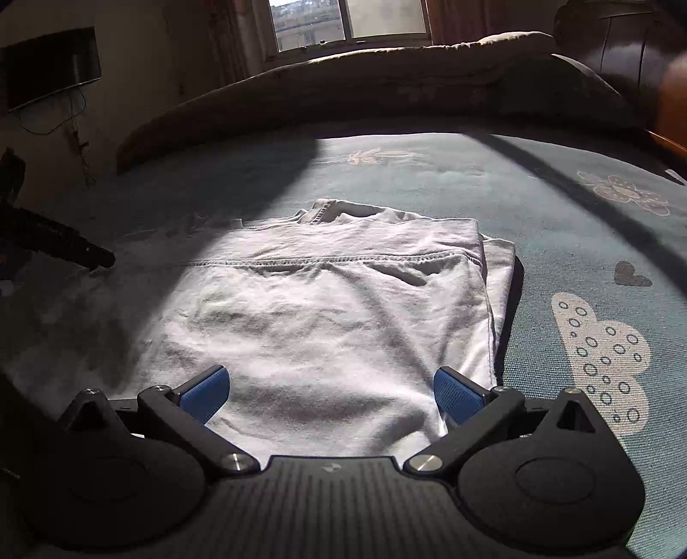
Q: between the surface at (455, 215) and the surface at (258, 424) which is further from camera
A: surface at (455, 215)
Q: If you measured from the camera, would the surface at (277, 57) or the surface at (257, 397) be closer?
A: surface at (257, 397)
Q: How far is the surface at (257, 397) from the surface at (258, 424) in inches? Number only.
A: 0.6
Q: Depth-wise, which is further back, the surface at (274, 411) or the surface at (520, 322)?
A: surface at (520, 322)
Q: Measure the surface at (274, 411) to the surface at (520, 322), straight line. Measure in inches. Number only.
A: 5.9
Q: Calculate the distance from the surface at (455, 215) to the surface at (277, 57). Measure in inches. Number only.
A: 115.0
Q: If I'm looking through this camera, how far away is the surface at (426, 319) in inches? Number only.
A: 6.8
